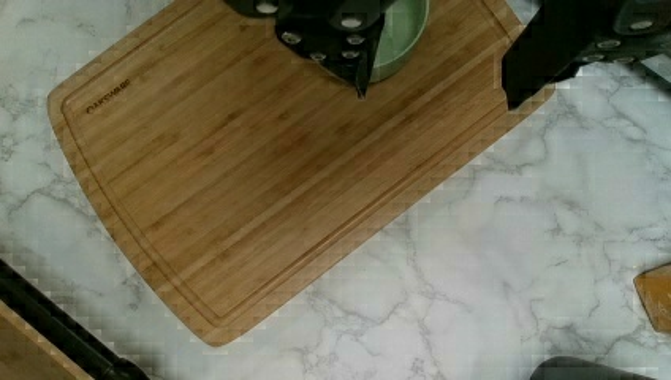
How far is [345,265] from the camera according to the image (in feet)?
1.486

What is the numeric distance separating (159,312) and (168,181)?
0.121m

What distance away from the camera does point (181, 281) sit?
17.20 inches

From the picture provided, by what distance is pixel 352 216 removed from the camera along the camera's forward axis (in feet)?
1.466

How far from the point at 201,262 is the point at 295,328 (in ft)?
0.341

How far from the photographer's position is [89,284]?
1.492ft

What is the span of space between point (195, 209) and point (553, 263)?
1.092ft

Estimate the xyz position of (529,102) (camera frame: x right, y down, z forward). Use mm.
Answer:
(179, -80, 470)

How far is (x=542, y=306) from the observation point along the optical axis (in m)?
0.448

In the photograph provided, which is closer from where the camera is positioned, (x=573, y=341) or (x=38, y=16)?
(x=573, y=341)

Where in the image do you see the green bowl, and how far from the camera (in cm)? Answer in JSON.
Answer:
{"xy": [401, 37], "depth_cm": 45.8}

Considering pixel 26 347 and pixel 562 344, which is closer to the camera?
pixel 26 347

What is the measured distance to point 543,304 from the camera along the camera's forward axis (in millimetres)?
448

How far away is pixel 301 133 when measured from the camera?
1.498 ft

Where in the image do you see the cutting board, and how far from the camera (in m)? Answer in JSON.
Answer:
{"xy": [261, 173], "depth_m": 0.452}

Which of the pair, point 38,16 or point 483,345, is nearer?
point 483,345

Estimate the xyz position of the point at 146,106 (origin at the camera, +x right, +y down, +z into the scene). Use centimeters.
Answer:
(-18.5, -7.4, 46.3)

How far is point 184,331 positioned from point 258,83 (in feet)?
0.787

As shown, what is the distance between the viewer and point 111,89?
466mm
